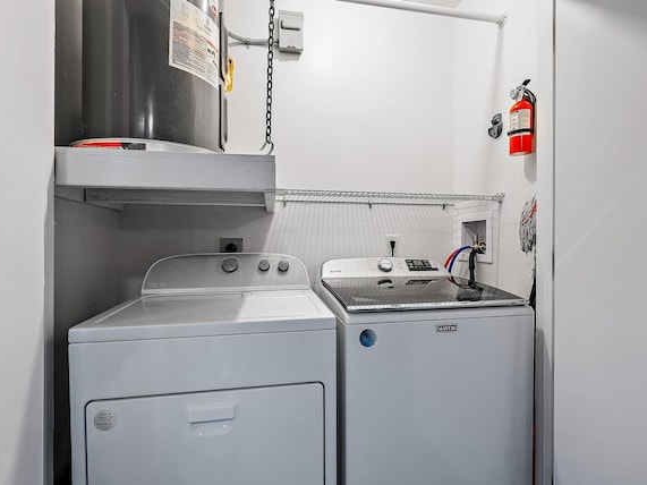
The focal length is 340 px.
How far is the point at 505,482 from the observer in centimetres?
119

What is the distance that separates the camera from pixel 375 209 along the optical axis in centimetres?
196

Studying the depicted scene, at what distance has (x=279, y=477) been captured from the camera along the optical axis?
967 millimetres

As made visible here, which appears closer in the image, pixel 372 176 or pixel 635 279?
pixel 635 279

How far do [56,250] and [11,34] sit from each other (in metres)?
0.55

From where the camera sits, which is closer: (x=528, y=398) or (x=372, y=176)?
(x=528, y=398)

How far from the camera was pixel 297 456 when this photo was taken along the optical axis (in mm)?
978

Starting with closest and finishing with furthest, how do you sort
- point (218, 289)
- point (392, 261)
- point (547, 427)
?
point (547, 427) < point (218, 289) < point (392, 261)

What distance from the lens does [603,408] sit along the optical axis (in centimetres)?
102

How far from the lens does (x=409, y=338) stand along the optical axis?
3.63 feet

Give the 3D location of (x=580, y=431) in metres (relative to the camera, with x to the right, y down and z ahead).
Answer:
(0.83, 0.61, 1.09)

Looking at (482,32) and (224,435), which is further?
(482,32)

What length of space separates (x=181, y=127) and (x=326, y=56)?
50.1 inches

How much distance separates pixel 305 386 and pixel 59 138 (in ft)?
3.48

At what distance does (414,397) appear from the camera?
1105 millimetres

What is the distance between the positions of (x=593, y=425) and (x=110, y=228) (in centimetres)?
200

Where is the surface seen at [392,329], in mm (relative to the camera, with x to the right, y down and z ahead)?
(225, 282, 1098)

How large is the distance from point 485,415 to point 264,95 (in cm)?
179

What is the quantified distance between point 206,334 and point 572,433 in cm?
122

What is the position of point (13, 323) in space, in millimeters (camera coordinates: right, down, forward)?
(-648, 169, 704)

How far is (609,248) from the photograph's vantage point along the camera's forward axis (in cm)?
101

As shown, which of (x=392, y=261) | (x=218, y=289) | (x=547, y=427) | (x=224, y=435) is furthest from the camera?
(x=392, y=261)

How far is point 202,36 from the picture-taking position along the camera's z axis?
38.6 inches
